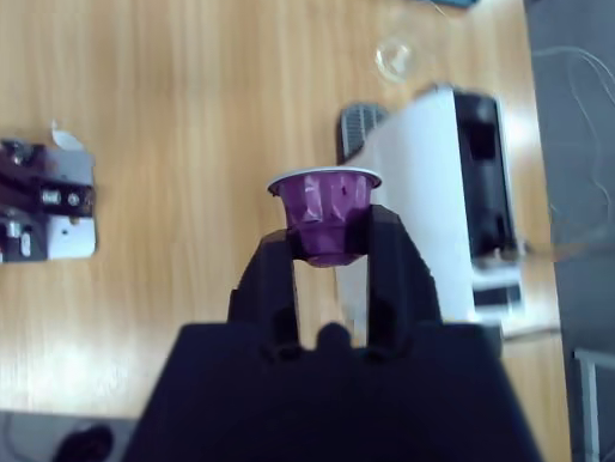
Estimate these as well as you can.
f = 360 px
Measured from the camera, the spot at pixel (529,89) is 0.623 m away.
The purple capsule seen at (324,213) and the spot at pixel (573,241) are 2.012 m apart.
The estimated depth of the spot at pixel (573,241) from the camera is 1.649 m.
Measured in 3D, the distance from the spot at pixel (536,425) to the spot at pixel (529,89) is 0.585 m.
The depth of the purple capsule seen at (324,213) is 0.108 m.
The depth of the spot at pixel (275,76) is 0.473 m.
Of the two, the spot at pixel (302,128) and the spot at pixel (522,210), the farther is the spot at pixel (522,210).
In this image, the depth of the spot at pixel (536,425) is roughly 0.556 m.
